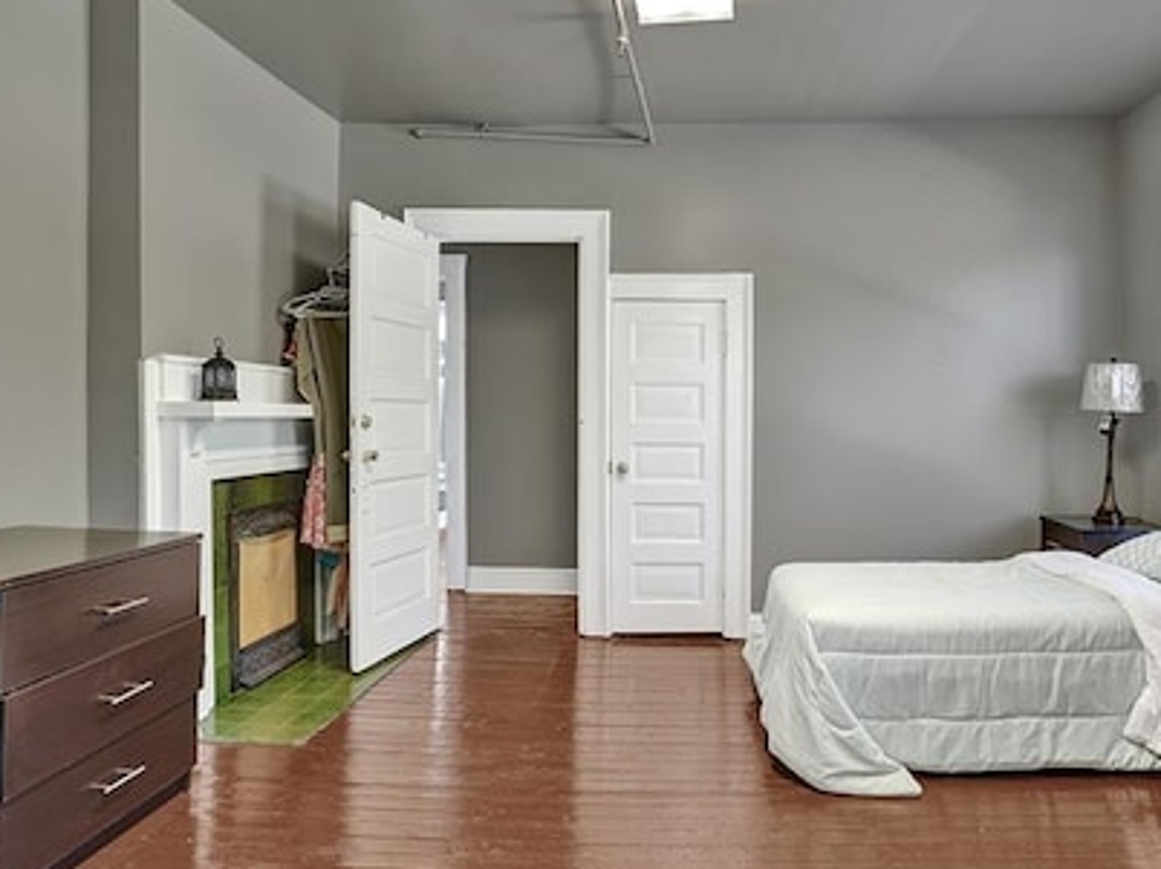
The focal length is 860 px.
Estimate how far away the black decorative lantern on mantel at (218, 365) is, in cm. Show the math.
Endpoints: (218, 336), (218, 401)
Physical size ~ 25.3 cm
Size in pixels = 401 - 336 = 65 px
Distance = focal length * physical size / size in pixels = 860 * 25.3 / 65 = 334.7 cm
